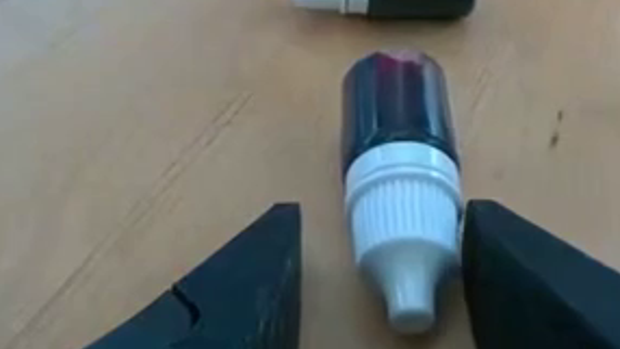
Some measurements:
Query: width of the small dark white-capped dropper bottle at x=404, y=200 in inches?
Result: About 0.6 in
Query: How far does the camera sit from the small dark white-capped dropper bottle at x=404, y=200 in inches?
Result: About 3.9 in
